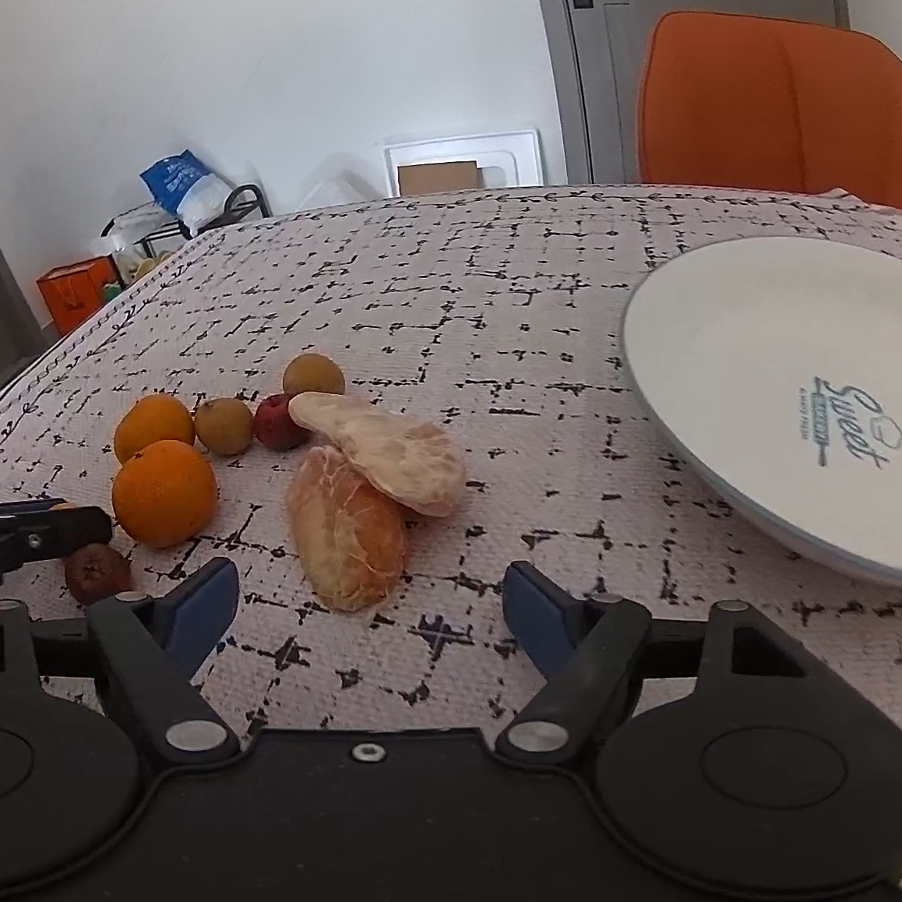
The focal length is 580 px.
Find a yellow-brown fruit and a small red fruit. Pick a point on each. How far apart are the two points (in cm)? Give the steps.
Yellow-brown fruit: pixel (224, 423), depth ~ 24.8 cm
Small red fruit: pixel (276, 430), depth ~ 24.5 cm
Gap across the image ~ 2.3 cm
Depth gap = 24.8 - 24.5 = 0.3 cm
Distance = sqrt(gap across the image**2 + depth gap**2) = sqrt(2.3**2 + 0.3**2) = 2.3 cm
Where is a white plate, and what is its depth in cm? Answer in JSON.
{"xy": [808, 374], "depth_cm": 19.6}
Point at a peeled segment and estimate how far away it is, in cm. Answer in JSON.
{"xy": [406, 458], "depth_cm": 18.4}
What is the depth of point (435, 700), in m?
0.15
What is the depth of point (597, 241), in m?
0.34
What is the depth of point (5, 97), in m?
1.86
